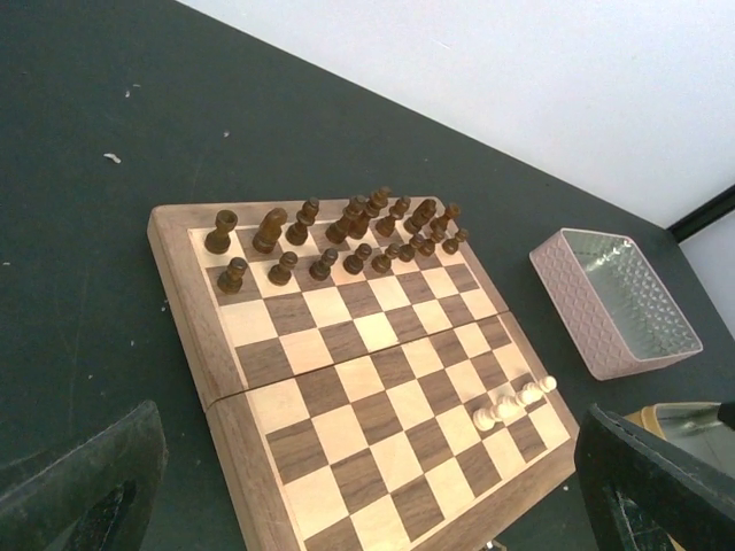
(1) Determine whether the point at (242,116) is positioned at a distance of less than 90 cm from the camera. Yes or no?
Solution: Yes.
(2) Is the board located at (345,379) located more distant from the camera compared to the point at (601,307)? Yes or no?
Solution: No.
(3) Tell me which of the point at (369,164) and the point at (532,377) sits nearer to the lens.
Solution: The point at (532,377).
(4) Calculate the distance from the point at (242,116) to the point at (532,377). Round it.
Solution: 37 cm.
